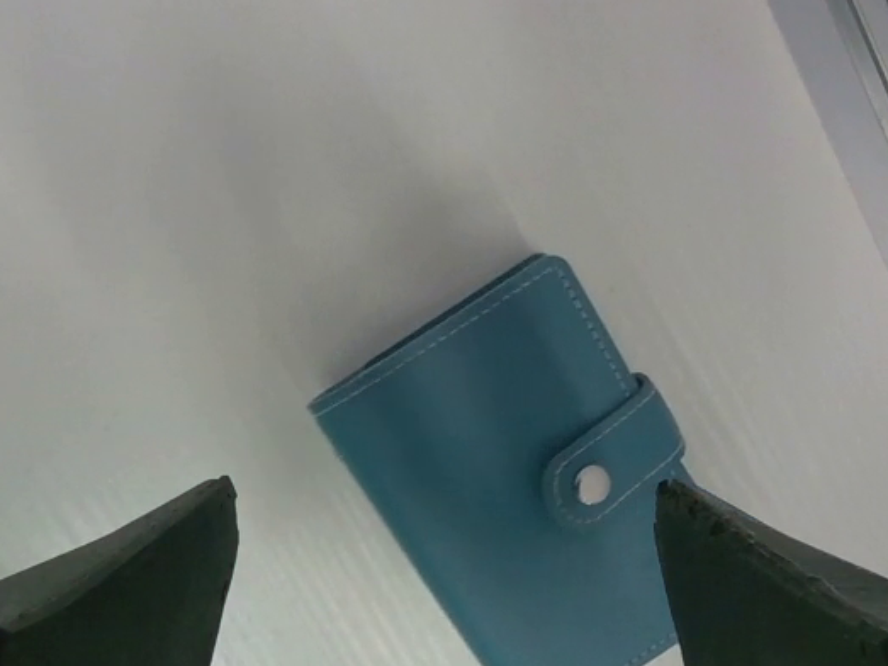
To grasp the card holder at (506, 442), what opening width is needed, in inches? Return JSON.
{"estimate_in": 3.0}
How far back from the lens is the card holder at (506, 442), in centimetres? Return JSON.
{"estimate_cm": 18.1}
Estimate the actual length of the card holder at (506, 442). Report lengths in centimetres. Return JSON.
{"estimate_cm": 10.5}
